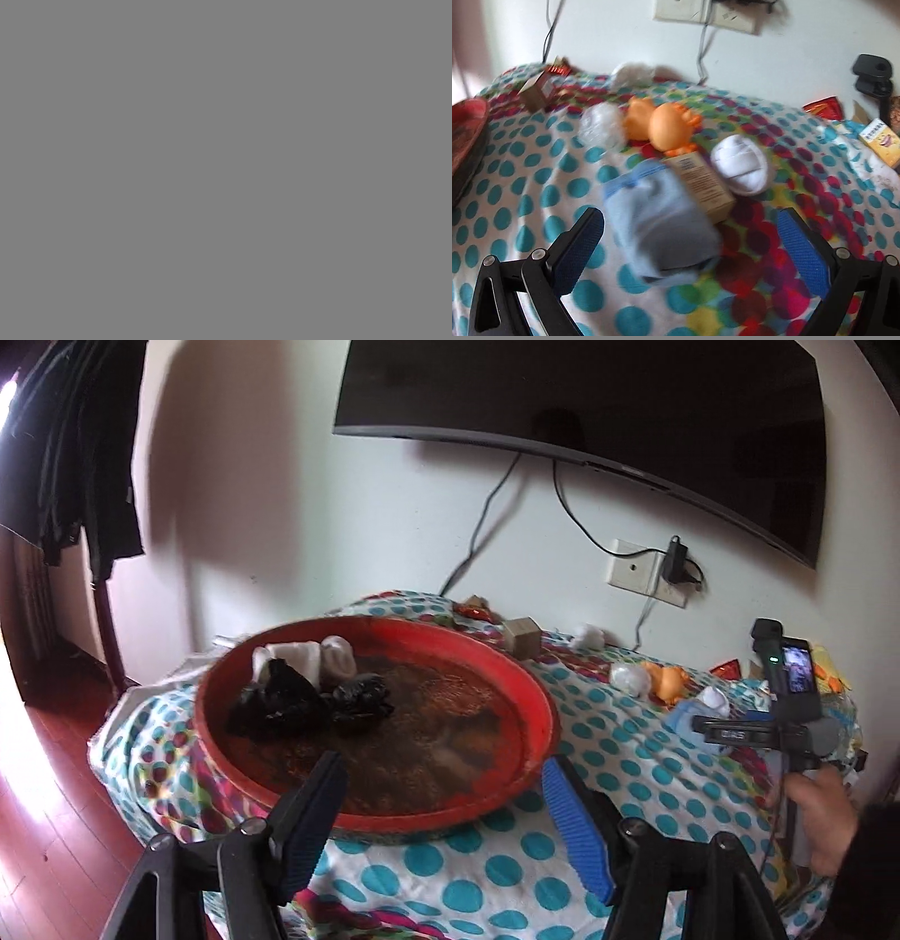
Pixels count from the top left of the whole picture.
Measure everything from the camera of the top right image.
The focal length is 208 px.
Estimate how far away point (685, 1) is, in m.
0.276
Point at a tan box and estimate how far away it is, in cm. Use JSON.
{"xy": [701, 183], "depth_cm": 16.3}
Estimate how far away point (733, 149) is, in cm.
17.9
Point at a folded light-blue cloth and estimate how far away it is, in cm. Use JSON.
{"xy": [658, 217], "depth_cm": 12.3}
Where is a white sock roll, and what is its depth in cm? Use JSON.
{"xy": [742, 167], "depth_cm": 17.5}
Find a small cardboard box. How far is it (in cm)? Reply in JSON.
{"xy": [538, 91], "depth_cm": 23.8}
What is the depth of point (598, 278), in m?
0.118
